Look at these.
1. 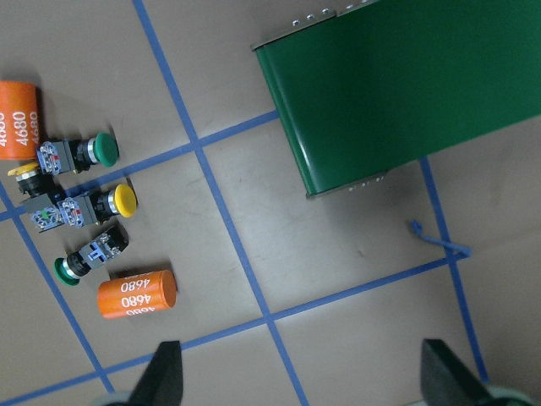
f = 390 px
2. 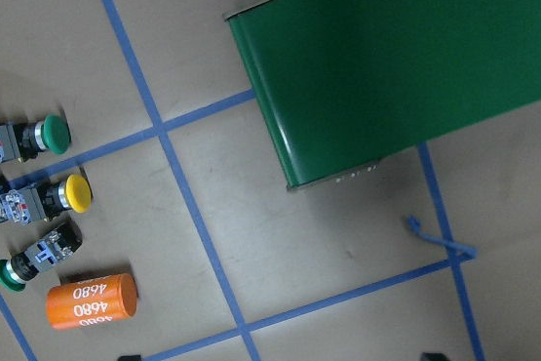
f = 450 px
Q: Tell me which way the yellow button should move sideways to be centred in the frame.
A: right
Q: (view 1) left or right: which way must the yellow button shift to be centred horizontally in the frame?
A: right
